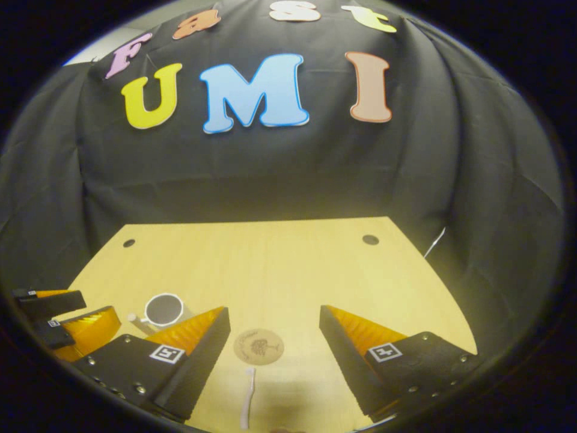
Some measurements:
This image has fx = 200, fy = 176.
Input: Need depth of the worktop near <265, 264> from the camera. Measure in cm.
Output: 50.2 cm
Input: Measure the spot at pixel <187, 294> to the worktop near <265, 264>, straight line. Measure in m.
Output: 0.226 m
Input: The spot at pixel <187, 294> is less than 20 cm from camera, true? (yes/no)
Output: no
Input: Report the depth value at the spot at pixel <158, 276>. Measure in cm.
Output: 43.8 cm
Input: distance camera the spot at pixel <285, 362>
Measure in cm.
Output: 24.8 cm
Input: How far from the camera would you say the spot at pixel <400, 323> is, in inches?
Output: 11.6 in
